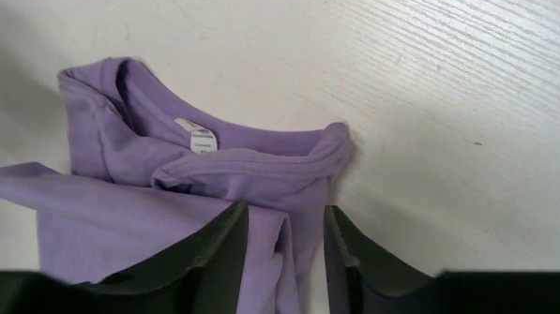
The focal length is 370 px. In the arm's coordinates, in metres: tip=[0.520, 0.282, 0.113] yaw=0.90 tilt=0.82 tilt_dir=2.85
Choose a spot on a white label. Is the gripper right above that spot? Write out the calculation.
White label: at (203, 140)
Spot straight below the gripper: (343, 181)
Error right in the image: about -0.100 m
Error up in the image: about 0.024 m
Image right, in the arm's axes = (cos(yaw), sin(yaw)) = (cos(0.90), sin(0.90)) = (0.622, 0.783)
Image up, in the arm's axes = (-sin(yaw), cos(yaw)) = (-0.783, 0.622)
Move = error right * image right + error up * image up = -0.100 * (0.622, 0.783) + 0.024 * (-0.783, 0.622) = (-0.081, -0.063) m
Target = tip + move = (0.520, 0.282) + (-0.081, -0.063) = (0.439, 0.219) m
Length of the move = sqrt((-0.081)^2 + (-0.063)^2) = 0.103 m
Lined up (within 0.02 m)? 0.103 >= 0.02, so no
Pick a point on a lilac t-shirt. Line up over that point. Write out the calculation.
Lilac t-shirt: at (129, 142)
Spot straight below the gripper: (343, 181)
Error right in the image: about -0.158 m
Error up in the image: about 0.022 m
Image right, in the arm's axes = (cos(yaw), sin(yaw)) = (cos(0.90), sin(0.90)) = (0.622, 0.783)
Image up, in the arm's axes = (-sin(yaw), cos(yaw)) = (-0.783, 0.622)
Move = error right * image right + error up * image up = -0.158 * (0.622, 0.783) + 0.022 * (-0.783, 0.622) = (-0.116, -0.110) m
Target = tip + move = (0.520, 0.282) + (-0.116, -0.110) = (0.404, 0.172) m
Length of the move = sqrt((-0.116)^2 + (-0.110)^2) = 0.160 m
Lined up to begin with (within 0.02 m)? 0.160 >= 0.02, so no
